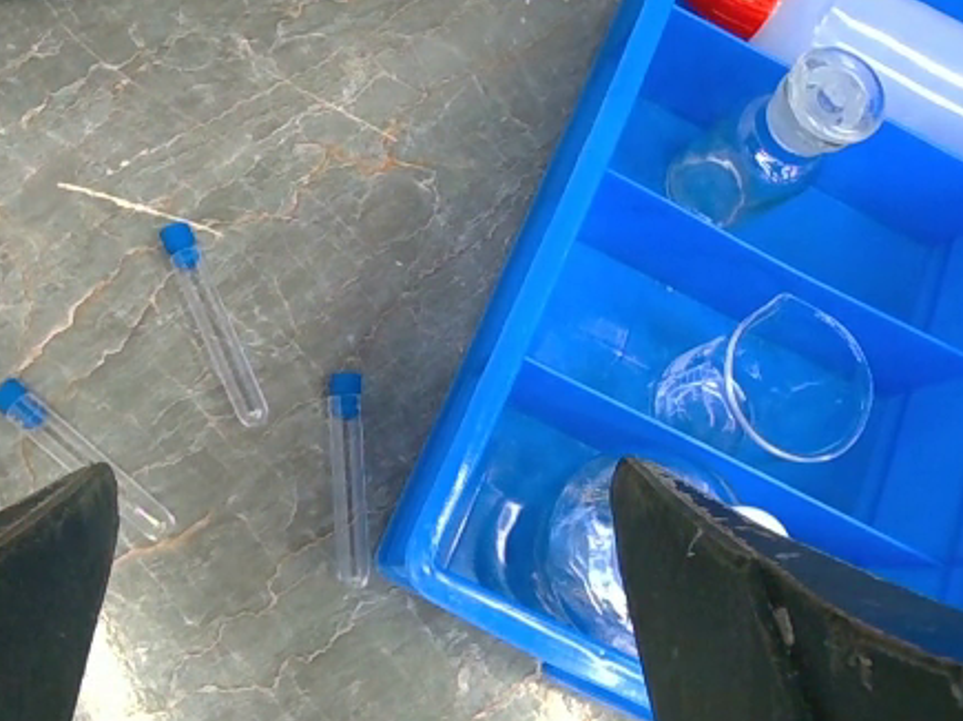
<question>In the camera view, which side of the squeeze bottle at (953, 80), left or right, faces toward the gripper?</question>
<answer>Left</answer>
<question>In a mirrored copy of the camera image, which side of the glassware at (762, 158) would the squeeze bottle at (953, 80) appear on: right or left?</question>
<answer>Left</answer>
